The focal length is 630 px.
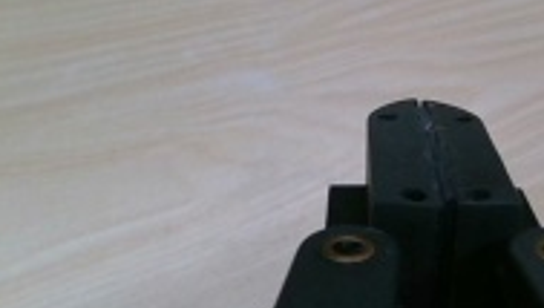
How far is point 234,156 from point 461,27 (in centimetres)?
12.8

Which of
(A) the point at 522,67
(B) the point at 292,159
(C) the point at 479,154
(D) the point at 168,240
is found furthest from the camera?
(A) the point at 522,67

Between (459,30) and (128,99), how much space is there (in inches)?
5.88

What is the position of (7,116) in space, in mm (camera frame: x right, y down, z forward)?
(-94, -13, 244)

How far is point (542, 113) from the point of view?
0.256 metres

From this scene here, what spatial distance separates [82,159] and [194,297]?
6.7 centimetres

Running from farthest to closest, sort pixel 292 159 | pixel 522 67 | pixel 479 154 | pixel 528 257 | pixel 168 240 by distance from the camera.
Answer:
pixel 522 67
pixel 292 159
pixel 168 240
pixel 479 154
pixel 528 257

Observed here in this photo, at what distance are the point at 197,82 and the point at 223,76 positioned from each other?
11mm

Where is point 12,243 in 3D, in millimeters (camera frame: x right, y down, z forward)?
(-81, 29, 215)

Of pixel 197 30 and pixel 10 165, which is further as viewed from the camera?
pixel 197 30

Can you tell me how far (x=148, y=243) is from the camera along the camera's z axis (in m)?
0.217

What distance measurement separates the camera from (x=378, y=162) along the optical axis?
0.096 metres

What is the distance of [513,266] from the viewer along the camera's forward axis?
2.83 inches

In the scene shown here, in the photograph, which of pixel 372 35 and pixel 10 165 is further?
pixel 372 35

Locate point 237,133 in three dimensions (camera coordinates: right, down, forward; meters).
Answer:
(-0.012, -0.008, 0.244)

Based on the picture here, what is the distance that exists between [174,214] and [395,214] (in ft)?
0.485

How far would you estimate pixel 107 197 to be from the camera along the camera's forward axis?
0.226 m

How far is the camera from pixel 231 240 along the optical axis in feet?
0.715

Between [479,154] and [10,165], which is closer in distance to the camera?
[479,154]

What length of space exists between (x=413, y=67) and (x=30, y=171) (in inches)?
6.08

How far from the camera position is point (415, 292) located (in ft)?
0.281

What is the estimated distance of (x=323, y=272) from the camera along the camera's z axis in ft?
0.239

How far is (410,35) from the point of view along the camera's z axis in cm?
27.8
